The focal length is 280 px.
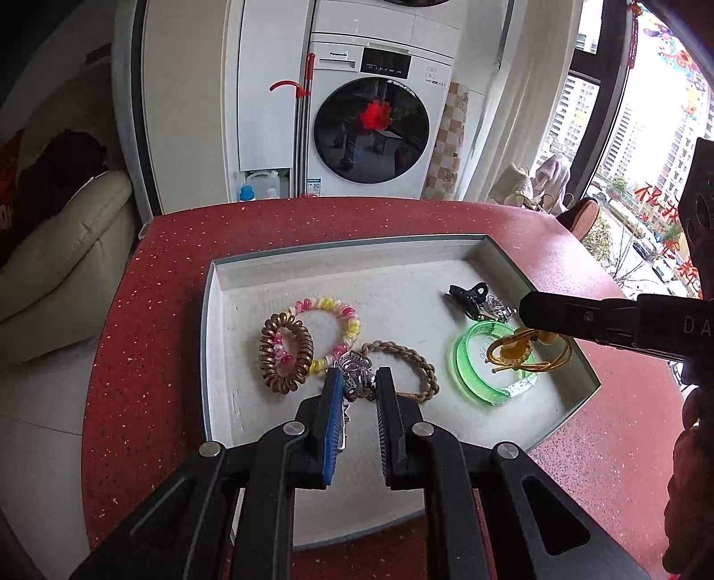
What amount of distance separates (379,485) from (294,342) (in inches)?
4.46

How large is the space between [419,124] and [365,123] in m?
0.245

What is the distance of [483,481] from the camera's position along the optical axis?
0.207 feet

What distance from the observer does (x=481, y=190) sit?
1120mm

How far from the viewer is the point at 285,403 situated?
169mm

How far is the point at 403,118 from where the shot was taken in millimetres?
949

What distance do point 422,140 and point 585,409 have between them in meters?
1.202

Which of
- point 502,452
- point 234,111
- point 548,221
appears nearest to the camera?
point 502,452

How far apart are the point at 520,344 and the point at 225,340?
7.98 inches

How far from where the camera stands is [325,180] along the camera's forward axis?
1.102m

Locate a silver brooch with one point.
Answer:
(355,373)

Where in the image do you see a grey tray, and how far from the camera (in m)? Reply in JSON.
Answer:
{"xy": [348, 257], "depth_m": 0.247}

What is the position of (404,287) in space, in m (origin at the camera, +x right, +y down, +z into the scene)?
(0.041, -0.016, 0.255)

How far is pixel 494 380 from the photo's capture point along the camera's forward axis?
0.197 m

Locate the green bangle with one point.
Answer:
(473, 362)

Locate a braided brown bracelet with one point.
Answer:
(415, 362)

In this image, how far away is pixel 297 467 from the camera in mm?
67

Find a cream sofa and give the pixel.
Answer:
[58,241]

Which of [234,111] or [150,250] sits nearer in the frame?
[150,250]

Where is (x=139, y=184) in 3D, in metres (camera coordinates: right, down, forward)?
(-0.732, -0.398, 0.625)

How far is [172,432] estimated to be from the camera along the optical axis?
142mm

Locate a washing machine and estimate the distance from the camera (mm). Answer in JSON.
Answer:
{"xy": [371, 121], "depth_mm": 935}

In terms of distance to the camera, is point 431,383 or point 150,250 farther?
point 150,250
